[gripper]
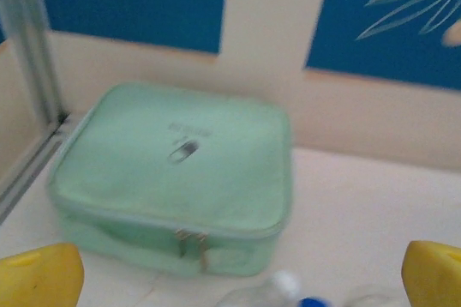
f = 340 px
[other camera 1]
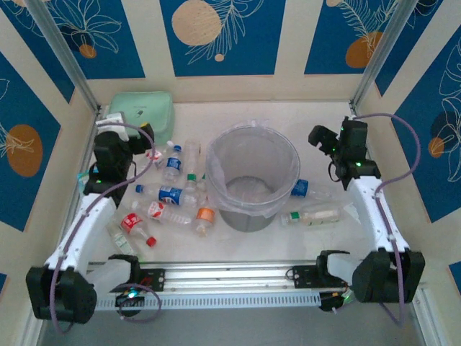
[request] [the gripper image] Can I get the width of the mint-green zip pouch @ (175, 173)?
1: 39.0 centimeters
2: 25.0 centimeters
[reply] 2
